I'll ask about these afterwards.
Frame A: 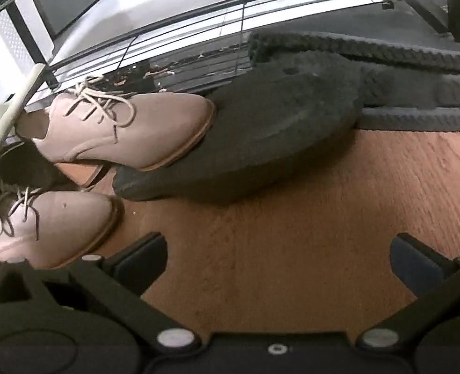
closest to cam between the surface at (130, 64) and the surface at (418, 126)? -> the surface at (418, 126)
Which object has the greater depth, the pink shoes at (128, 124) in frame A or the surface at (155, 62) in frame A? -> the surface at (155, 62) in frame A
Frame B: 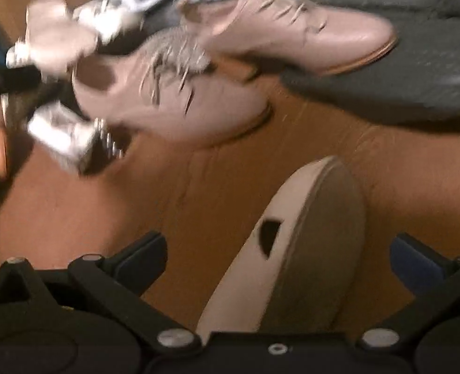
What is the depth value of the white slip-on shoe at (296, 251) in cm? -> about 18.0cm
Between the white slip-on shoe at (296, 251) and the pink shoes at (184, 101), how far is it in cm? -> about 23.8cm
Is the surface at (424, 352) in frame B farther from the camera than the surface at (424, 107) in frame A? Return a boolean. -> false
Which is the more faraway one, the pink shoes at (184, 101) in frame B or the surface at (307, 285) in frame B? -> the pink shoes at (184, 101) in frame B
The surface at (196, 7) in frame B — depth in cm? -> about 38.4cm
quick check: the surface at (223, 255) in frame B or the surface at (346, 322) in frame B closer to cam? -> the surface at (346, 322) in frame B
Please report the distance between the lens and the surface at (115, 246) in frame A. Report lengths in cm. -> about 33.8cm
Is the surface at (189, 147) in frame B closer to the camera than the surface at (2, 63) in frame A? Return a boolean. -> true
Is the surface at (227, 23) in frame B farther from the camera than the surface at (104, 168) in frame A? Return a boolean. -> false
